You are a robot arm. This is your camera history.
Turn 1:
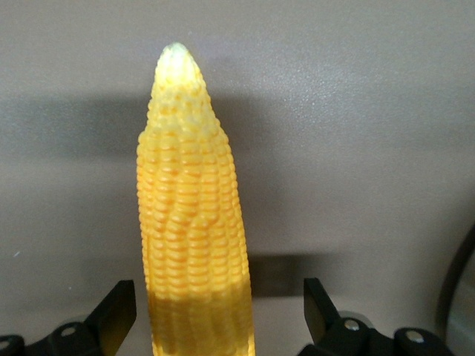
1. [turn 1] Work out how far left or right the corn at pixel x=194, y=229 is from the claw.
left 0.7 centimeters
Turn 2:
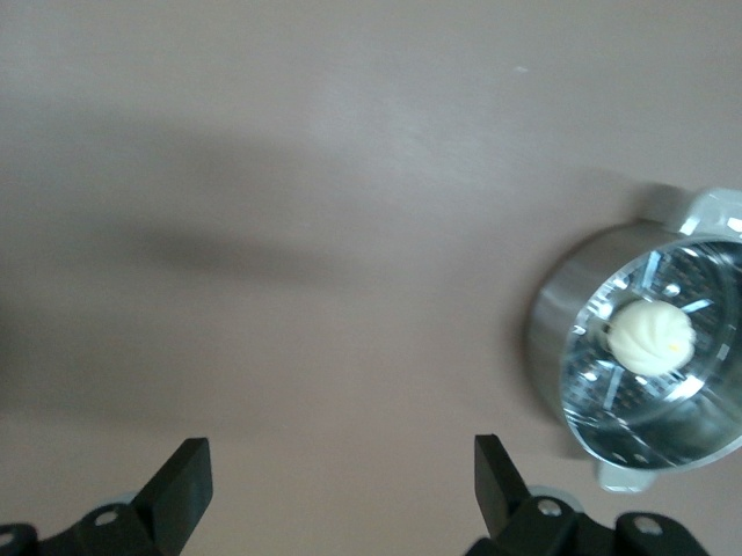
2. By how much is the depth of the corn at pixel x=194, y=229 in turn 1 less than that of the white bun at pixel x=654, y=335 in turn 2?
33.0 centimeters
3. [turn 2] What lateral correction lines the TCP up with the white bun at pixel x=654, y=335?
right 29.1 centimeters
